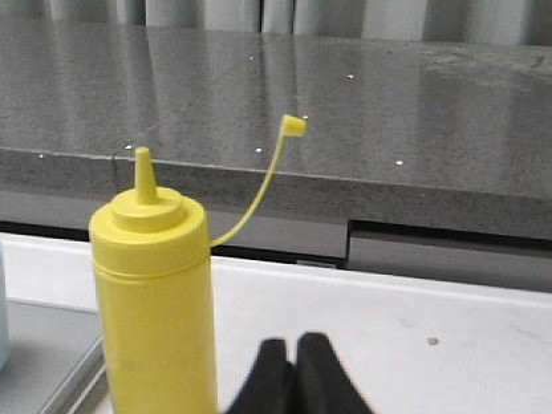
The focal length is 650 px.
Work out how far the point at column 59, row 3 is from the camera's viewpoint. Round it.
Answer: 125 cm
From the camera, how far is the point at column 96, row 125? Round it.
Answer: 70 cm
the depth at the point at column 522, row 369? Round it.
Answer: 48 cm
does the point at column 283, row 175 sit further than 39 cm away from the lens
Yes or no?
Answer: yes
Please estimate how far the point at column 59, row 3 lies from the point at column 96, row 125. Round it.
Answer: 66 cm
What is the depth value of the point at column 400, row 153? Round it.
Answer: 62 cm
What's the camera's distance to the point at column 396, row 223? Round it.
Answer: 60 cm
